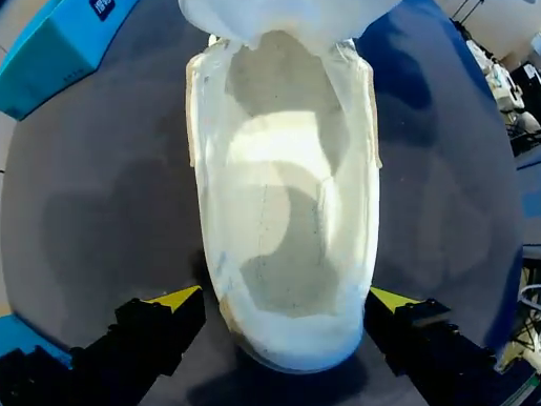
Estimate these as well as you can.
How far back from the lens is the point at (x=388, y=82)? Around 19.5 cm
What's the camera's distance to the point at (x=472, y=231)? Around 17.2 cm
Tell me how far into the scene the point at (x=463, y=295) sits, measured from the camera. Around 16.3 cm
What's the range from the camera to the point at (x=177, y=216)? Around 18.0 cm
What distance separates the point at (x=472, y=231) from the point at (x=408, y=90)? Around 17.8 cm
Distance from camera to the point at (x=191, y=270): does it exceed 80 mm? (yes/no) Yes
